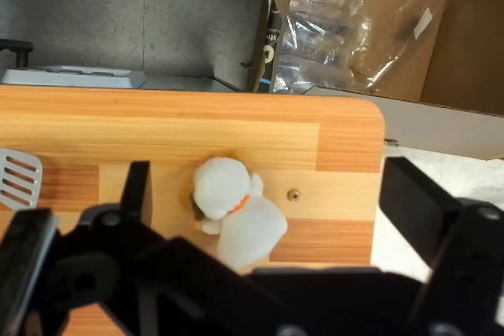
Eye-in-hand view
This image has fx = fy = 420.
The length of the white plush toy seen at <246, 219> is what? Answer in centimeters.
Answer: 6.6 cm
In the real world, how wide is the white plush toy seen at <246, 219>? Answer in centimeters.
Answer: 4.0 cm
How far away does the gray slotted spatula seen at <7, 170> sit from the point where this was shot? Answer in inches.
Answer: 10.0 in
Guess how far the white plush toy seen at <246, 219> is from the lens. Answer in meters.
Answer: 0.240 m
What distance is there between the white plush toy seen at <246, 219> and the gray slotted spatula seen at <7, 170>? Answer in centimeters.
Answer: 14.5 cm
